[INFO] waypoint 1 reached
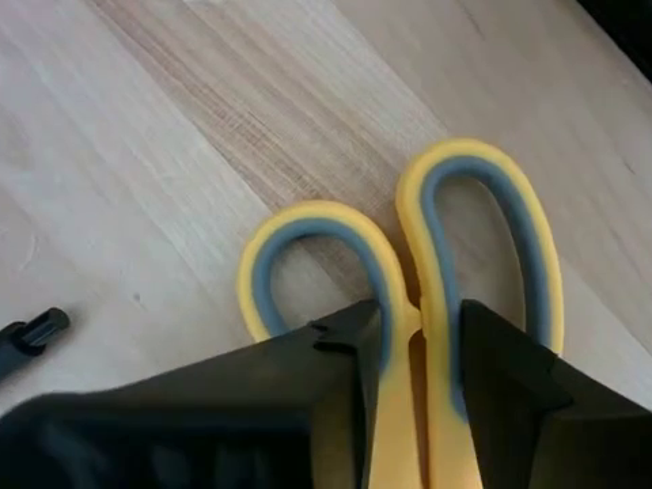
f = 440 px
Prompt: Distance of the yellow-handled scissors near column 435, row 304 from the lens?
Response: About 8.7 centimetres.

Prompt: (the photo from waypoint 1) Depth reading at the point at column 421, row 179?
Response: About 8.8 centimetres.

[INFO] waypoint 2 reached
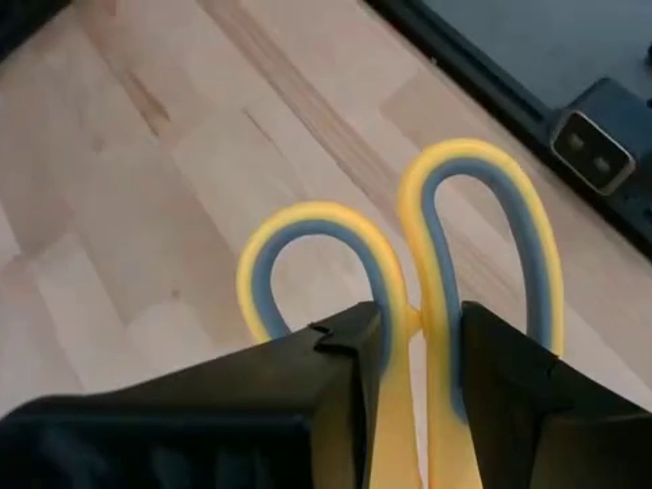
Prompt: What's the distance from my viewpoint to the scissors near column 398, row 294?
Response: About 9.6 centimetres.

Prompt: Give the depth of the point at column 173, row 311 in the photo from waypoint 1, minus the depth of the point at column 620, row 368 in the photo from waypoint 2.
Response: -12.1 centimetres.

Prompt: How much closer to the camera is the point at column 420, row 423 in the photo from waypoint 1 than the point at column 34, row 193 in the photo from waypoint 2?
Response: 28.1 centimetres.

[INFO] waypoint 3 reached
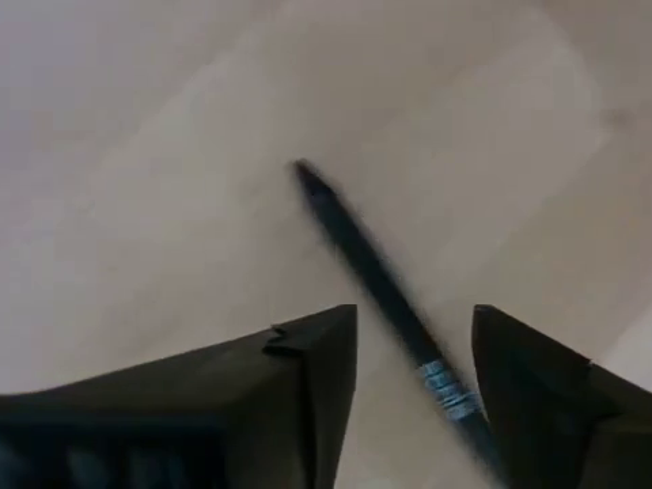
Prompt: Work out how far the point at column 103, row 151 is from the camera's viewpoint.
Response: About 12.5 centimetres.

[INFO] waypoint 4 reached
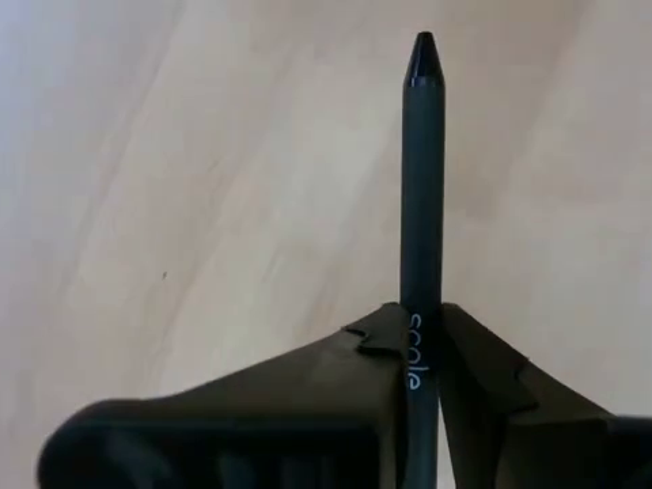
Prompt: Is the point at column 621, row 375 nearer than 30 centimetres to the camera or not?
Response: Yes.

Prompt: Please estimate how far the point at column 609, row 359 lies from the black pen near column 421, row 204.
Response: About 10.5 centimetres.

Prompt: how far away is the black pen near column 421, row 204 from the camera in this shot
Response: About 9.6 centimetres.

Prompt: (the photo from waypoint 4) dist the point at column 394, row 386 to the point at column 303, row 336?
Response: About 10.6 centimetres.

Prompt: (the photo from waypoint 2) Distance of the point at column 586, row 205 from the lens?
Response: About 24.6 centimetres.

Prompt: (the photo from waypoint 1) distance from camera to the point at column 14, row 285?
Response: About 10.1 centimetres.

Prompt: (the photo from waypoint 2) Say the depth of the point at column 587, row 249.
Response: About 24.0 centimetres.

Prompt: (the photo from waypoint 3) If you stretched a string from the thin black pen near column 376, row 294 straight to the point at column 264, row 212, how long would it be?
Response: About 4.0 centimetres.

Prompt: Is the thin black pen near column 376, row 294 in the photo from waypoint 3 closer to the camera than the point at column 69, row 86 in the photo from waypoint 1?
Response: No.

